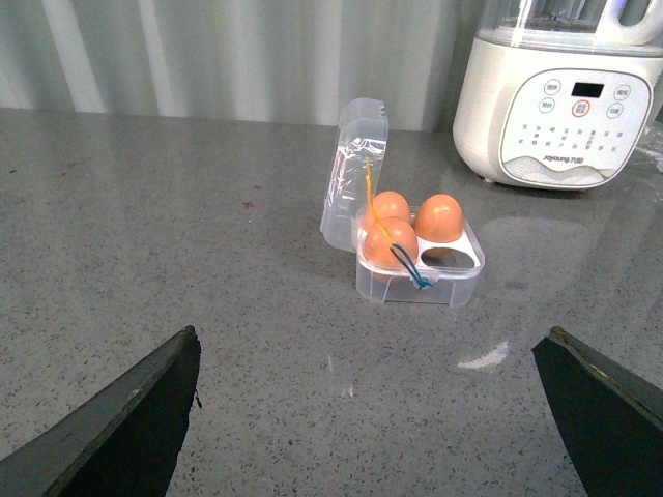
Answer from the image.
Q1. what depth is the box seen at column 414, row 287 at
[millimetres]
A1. 314 mm

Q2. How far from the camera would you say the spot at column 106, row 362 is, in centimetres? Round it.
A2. 26 cm

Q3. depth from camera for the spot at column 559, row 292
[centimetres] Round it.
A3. 35 cm

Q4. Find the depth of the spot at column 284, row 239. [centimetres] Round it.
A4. 40 cm

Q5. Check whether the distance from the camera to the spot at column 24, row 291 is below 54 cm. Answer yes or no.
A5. yes

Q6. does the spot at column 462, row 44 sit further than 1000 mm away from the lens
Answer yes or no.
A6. no

